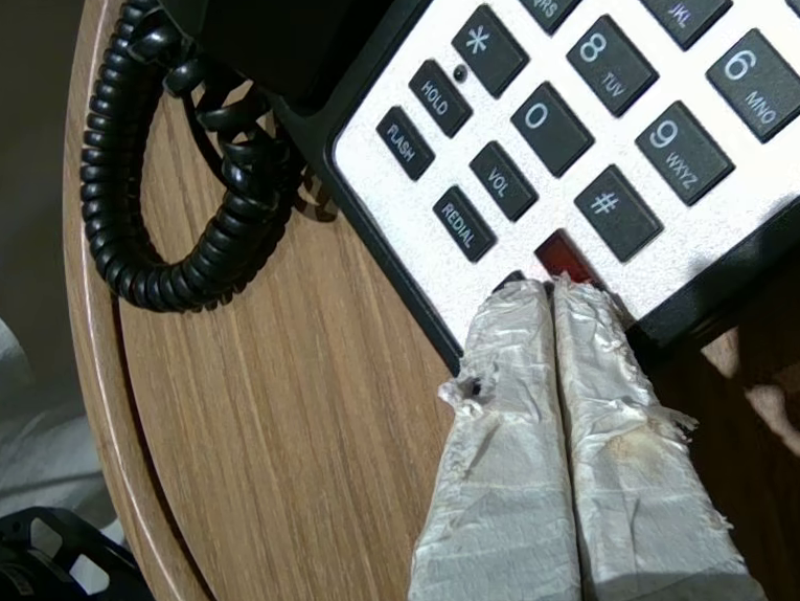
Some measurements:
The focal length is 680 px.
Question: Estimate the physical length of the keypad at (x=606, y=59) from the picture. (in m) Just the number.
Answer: 0.015

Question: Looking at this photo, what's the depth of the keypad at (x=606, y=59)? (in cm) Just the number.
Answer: 11.6

